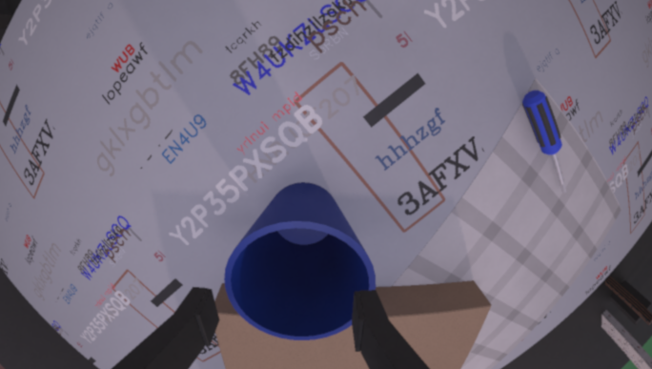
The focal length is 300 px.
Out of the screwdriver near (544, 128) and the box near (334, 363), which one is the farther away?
the box
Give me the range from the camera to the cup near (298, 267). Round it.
7 inches
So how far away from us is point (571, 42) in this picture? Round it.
7 inches
